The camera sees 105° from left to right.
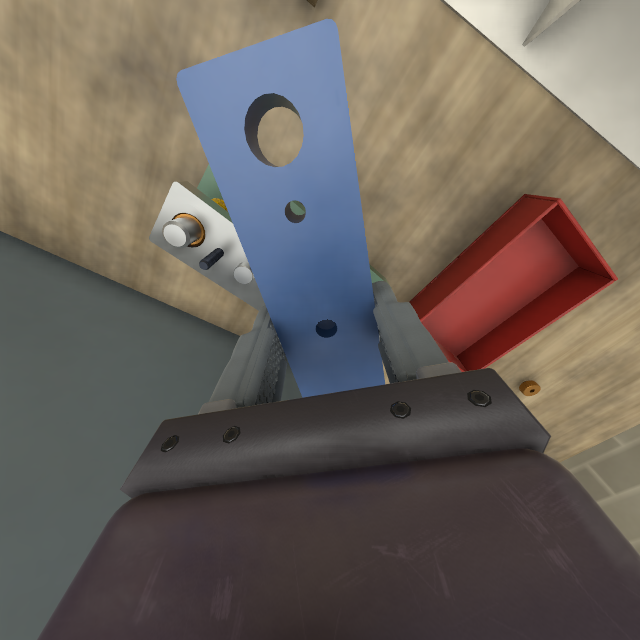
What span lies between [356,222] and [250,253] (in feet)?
0.17

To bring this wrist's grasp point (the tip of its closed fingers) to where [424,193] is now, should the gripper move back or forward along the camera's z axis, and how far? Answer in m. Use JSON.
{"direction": "forward", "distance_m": 0.127}

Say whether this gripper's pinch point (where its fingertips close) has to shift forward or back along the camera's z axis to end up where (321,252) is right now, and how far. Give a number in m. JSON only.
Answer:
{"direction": "back", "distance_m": 0.039}

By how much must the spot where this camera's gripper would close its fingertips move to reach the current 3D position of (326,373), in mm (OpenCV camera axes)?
(0, 38, 1)

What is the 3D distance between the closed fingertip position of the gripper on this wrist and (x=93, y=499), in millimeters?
216

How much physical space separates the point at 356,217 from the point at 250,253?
0.05m

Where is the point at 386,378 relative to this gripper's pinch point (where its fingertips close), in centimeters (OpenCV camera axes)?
(11.5, 10.9, 28.2)

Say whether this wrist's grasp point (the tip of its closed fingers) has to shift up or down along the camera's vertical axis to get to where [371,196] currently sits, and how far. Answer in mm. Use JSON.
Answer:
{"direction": "up", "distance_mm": 138}

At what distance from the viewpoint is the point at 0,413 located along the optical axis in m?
0.18

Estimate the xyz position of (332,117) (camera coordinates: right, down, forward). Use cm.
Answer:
(0.5, -7.3, 8.8)

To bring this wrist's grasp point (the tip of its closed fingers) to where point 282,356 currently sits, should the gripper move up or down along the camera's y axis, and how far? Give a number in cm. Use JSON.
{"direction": "down", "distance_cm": 2.6}

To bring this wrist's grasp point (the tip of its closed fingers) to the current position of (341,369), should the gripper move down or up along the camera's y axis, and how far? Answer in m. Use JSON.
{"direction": "down", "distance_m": 0.035}

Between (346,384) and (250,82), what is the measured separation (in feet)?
0.49

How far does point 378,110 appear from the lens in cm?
24.2

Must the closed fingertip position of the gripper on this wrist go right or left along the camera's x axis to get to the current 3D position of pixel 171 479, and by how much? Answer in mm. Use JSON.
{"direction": "left", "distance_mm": 38}

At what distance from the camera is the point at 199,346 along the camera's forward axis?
33.0 cm

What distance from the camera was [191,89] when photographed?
0.09 meters

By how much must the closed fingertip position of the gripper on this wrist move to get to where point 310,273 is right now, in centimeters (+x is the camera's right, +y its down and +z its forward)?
(-0.9, -1.8, -3.4)

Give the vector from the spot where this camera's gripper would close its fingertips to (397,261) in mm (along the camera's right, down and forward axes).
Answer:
(98, -73, 169)

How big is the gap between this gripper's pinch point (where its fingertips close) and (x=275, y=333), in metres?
0.04
